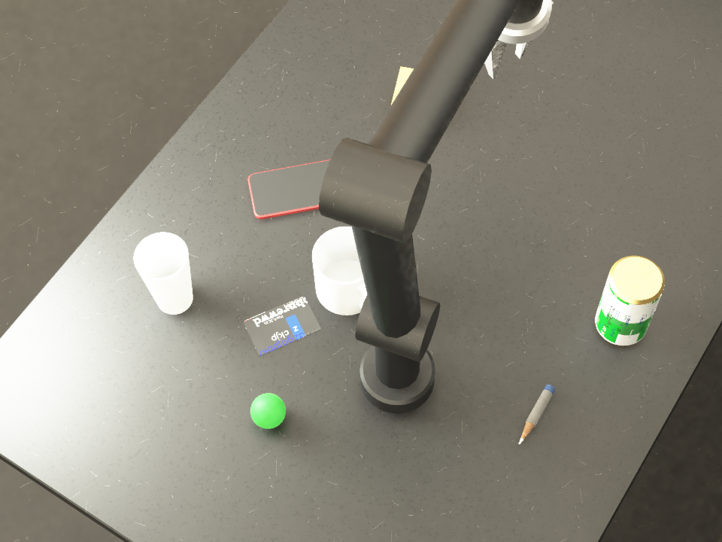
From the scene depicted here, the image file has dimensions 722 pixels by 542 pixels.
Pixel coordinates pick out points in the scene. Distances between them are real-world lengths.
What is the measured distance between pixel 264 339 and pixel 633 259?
0.469 metres

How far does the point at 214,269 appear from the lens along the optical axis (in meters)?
1.636

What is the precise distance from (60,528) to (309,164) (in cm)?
102.0

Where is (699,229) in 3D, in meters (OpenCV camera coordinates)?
(0.447, -0.055, 1.649)

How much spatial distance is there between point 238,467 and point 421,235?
1.293 ft

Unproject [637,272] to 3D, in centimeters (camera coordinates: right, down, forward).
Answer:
(32.8, 0.2, 148.2)

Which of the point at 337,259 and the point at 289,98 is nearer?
the point at 337,259

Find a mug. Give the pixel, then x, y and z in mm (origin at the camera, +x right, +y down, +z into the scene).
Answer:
[338,267], at (-29, -4, 1628)

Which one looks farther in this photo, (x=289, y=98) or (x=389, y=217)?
(x=289, y=98)

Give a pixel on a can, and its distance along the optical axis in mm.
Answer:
(629,299), 1466 mm

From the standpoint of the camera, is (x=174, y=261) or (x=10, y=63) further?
(x=10, y=63)

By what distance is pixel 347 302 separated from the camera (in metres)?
1.567

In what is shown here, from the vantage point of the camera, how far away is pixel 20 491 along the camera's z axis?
7.789ft

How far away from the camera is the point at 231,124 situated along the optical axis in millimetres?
1746

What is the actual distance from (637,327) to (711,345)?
1038mm

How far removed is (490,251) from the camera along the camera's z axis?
5.380 ft

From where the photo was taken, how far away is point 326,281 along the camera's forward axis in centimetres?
153.4

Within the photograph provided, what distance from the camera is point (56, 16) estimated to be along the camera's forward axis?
2929 mm

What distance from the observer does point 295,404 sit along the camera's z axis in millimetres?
1542
